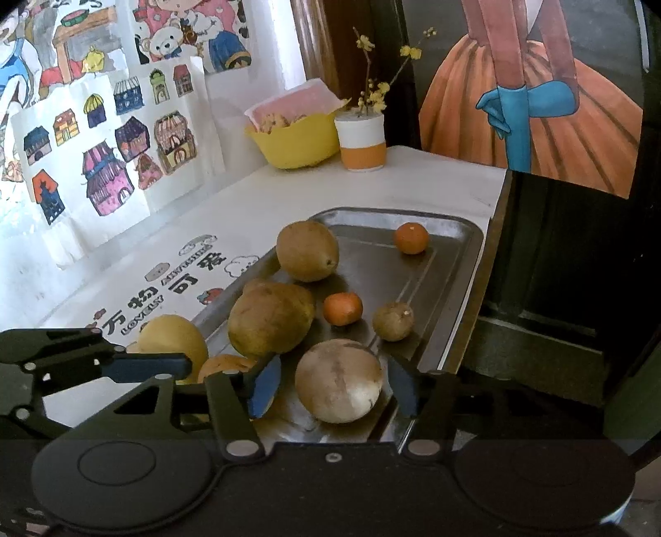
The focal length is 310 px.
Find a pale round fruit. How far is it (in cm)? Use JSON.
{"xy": [339, 381], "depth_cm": 15.0}
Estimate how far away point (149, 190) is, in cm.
42.2
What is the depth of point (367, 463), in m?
0.051
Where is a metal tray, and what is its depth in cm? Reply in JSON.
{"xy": [454, 264], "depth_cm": 26.1}
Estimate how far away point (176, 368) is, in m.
0.162
